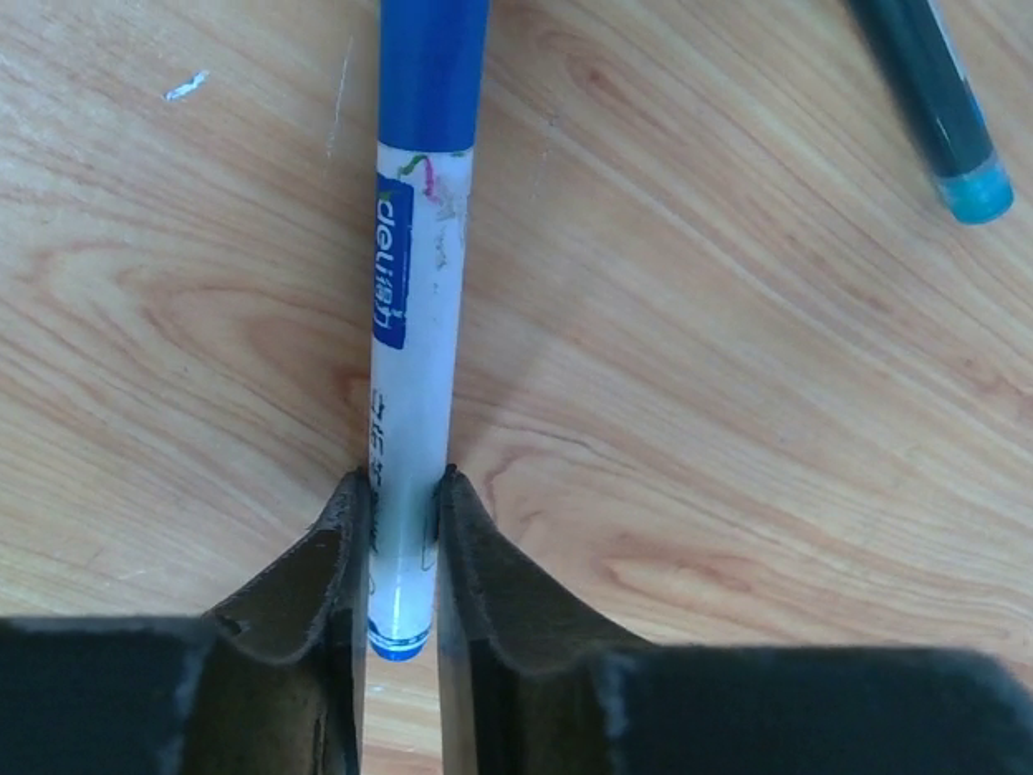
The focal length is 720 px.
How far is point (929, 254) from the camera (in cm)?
14.3
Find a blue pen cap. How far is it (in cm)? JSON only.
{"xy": [418, 40], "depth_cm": 9.5}
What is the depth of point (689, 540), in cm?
17.8
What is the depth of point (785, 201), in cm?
13.2
